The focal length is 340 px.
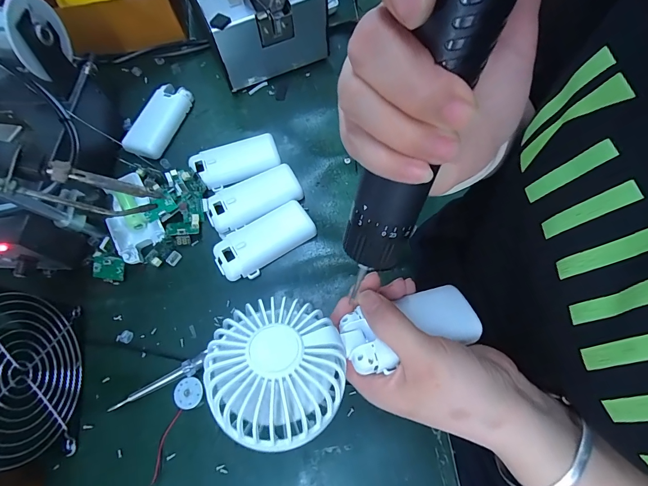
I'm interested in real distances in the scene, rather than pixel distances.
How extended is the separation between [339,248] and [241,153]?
0.149 m

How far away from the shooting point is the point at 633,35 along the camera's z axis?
17.4cm

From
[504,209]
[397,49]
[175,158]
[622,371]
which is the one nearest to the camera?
[397,49]

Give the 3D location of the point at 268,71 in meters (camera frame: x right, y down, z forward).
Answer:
(-0.064, -0.198, 0.396)

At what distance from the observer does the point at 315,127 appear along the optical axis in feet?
1.260

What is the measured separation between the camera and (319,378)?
0.200 metres

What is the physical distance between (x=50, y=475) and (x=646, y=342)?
405 mm

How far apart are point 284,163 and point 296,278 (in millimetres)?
124

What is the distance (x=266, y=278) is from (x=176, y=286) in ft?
0.278

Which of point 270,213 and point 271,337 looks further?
point 270,213

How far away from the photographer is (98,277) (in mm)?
322

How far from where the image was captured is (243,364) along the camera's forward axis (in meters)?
0.198

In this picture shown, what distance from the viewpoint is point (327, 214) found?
0.345m

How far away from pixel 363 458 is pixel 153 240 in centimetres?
26.4

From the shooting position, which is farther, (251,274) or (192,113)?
(192,113)

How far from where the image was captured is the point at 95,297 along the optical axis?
0.322 meters

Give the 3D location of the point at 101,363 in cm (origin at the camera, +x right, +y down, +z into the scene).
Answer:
(-19.4, 10.5, 30.0)

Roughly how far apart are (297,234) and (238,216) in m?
0.061

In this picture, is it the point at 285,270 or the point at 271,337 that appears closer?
the point at 271,337

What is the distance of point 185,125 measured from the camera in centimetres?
38.5

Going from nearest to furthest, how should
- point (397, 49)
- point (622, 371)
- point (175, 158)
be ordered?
point (397, 49) → point (622, 371) → point (175, 158)

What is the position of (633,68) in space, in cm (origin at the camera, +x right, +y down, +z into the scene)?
(15.7, -8.9, 17.4)

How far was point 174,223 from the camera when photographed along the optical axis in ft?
1.095
